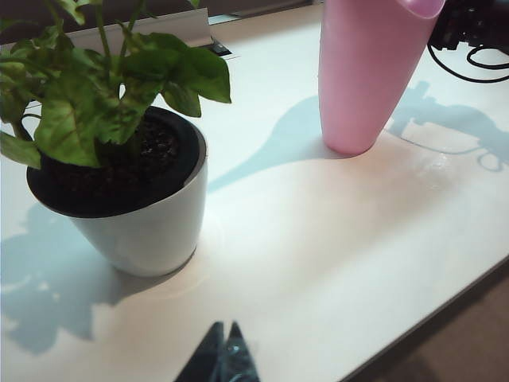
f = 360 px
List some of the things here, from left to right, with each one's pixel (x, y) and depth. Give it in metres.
potted green plant: [130, 173]; 0.284 m
pink watering can: [371, 50]; 0.366 m

